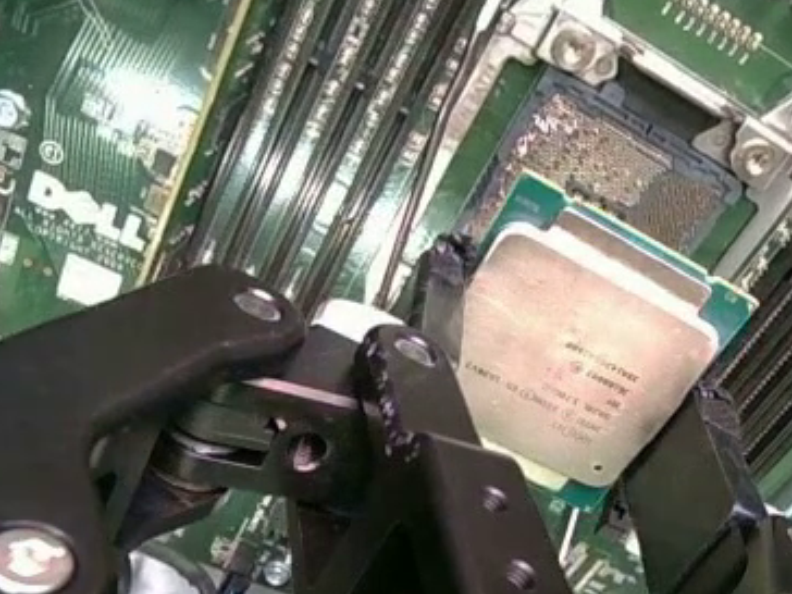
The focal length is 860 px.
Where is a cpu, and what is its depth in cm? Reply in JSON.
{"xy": [597, 331], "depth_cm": 14.4}
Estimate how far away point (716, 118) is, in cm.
18.3
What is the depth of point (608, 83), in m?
0.178
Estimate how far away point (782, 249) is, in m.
0.201
